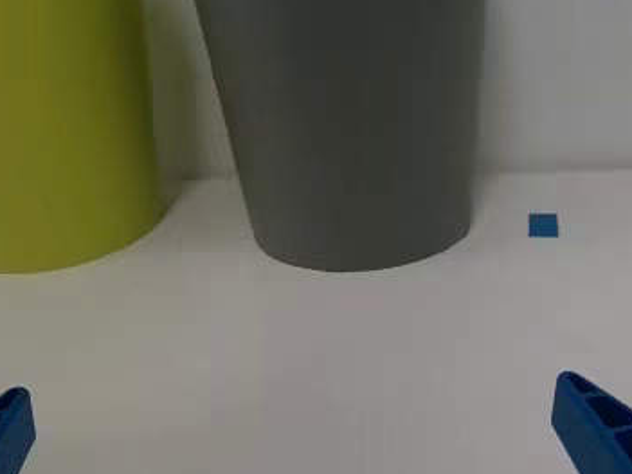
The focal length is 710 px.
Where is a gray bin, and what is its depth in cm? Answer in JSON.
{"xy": [346, 56], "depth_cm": 38.9}
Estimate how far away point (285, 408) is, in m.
0.33
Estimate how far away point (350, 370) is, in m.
0.35
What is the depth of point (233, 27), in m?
0.41
